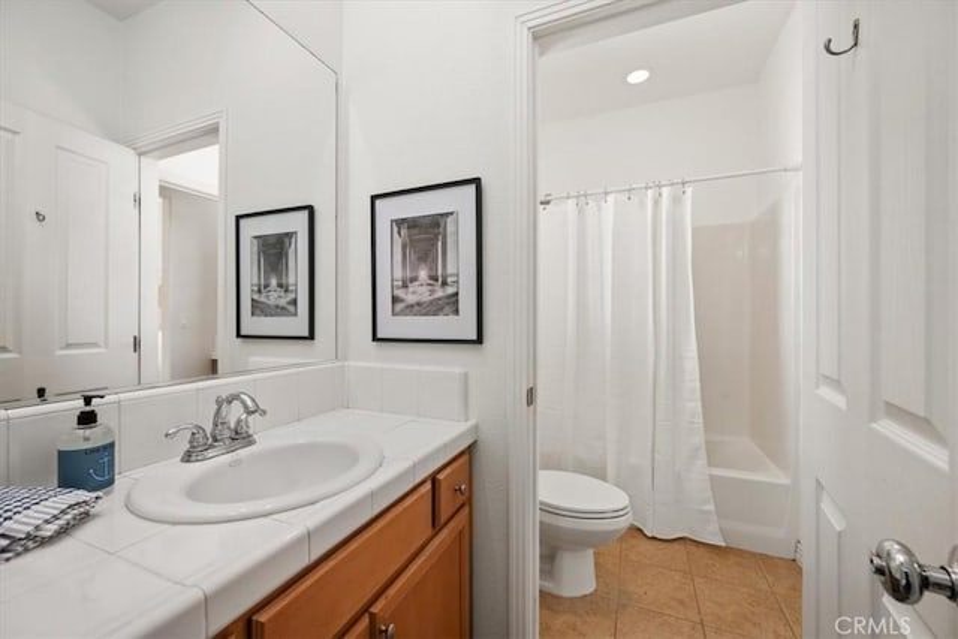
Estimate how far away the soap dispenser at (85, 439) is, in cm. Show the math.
Edges: (86, 394), (86, 491)
Physical size ≈ 17.1 cm
Size in pixels = 491 − 394 = 97 px
Focal length ≈ 400 px
Distance from the camera = focal length × physical size ÷ size in pixels = 400 × 17.1 ÷ 97 = 70.5 cm
